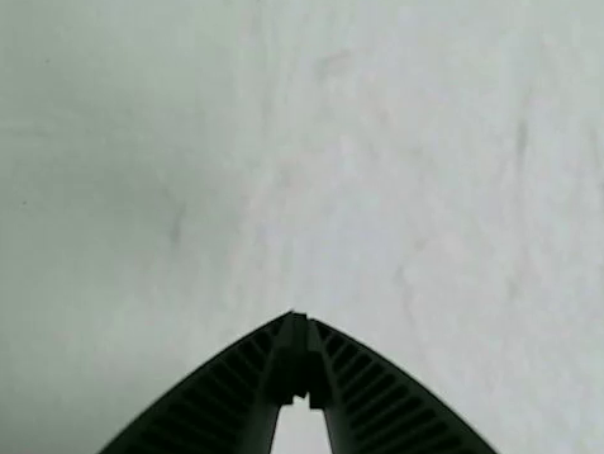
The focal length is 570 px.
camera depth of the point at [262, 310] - 191 mm.
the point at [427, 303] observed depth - 183 mm.
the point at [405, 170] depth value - 184 mm.
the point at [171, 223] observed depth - 195 mm.
